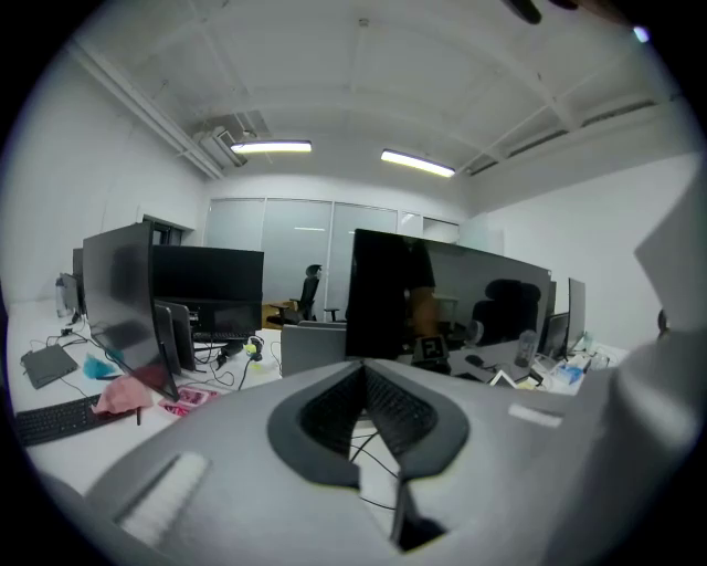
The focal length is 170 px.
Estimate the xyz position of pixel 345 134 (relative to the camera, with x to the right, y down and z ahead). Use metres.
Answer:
(-0.190, -2.676, 2.458)

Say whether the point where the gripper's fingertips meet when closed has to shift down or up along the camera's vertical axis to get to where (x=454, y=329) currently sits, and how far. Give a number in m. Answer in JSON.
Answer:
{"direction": "down", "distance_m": 0.044}

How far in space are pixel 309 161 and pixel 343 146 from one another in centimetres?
70.2

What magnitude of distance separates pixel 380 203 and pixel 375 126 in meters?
1.382

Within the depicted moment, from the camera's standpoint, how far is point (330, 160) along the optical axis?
2.641 m

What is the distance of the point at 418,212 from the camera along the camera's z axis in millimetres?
2915

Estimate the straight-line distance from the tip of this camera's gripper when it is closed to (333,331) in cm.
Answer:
31.2

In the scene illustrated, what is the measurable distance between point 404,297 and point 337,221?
2.690 m

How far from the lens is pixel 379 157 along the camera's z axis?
2.750 meters

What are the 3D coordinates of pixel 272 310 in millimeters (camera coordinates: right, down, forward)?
(-1165, 408, 2173)

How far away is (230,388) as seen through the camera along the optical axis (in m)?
0.409

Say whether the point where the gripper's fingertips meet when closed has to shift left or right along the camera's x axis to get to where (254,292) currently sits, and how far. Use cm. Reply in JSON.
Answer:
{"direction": "left", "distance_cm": 46.1}

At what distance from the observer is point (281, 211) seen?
2585mm

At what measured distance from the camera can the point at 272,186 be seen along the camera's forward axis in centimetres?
253.4

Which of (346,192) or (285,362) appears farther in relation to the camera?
(346,192)

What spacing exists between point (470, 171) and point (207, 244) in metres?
5.598

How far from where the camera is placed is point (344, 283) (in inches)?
109.94

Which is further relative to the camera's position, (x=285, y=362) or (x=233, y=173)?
(x=233, y=173)

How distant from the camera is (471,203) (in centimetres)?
308.6

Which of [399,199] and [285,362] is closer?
[285,362]

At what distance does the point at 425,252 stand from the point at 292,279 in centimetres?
267.2

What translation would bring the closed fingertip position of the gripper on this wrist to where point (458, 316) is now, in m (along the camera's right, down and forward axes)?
(0.195, 0.017, 0.184)

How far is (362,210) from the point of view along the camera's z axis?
278.1 centimetres

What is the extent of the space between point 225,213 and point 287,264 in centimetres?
153.9

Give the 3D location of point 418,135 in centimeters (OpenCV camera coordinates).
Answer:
(109.7, -256.3, 227.7)
